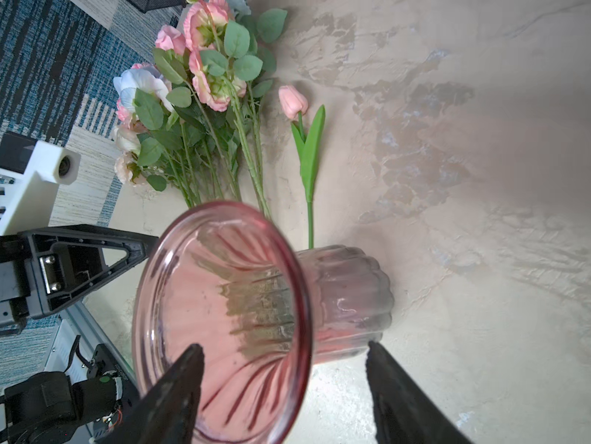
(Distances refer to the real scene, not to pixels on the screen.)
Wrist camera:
The distance separating the spot at (x=578, y=364) and the spot at (x=365, y=67) is roughly 34.6 cm.
Looking through the camera, the spot at (x=165, y=197) is about 49.1 cm away.
The segment joining the spot at (x=165, y=197) and the spot at (x=49, y=302) has a length of 32.7 cm.
Going straight from the spot at (x=228, y=156) to the spot at (x=449, y=109) covers 30.0 cm.
The camera sees the spot at (x=49, y=302) at a depth of 18.9 cm.
Looking through the camera, the spot at (x=449, y=109) is about 27.7 cm away.
Seen from the camera, the spot at (x=74, y=415) lies at a depth of 37.1 cm.
